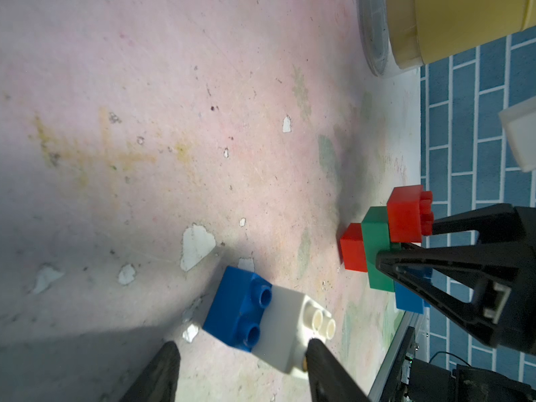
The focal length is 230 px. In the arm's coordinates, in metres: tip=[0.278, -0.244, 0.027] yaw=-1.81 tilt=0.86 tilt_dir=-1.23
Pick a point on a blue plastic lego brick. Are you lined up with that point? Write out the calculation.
Blue plastic lego brick: at (243, 296)
Going straight down, the gripper lands at: (241, 343)
Error right in the image ~ 0.004 m
Error up in the image ~ 0.016 m
Image right, in the arm's axes = (cos(yaw), sin(yaw)) = (cos(-1.81), sin(-1.81)) = (-0.237, -0.972)
Image up, in the arm's axes = (-sin(yaw), cos(yaw)) = (0.972, -0.237)
Move = error right * image right + error up * image up = 0.004 * (-0.237, -0.972) + 0.016 * (0.972, -0.237) = (0.015, -0.008) m
Goal = tip + move = (0.278, -0.244) + (0.015, -0.008) = (0.293, -0.252) m
Distance to move = sqrt(0.015**2 + (-0.008)**2) = 0.017 m
Lined up (within 0.02 m)? 0.017 < 0.02, so yes
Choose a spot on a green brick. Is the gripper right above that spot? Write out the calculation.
Green brick: at (374, 226)
Going straight down, the gripper lands at: (241, 343)
Error right in the image ~ 0.135 m
Error up in the image ~ 0.038 m
Image right, in the arm's axes = (cos(yaw), sin(yaw)) = (cos(-1.81), sin(-1.81)) = (-0.237, -0.972)
Image up, in the arm's axes = (-sin(yaw), cos(yaw)) = (0.972, -0.237)
Move = error right * image right + error up * image up = 0.135 * (-0.237, -0.972) + 0.038 * (0.972, -0.237) = (0.005, -0.140) m
Goal = tip + move = (0.278, -0.244) + (0.005, -0.140) = (0.283, -0.384) m
Distance to move = sqrt(0.005**2 + (-0.140)**2) = 0.140 m
Lined up (within 0.02 m)? 0.140 >= 0.02, so no
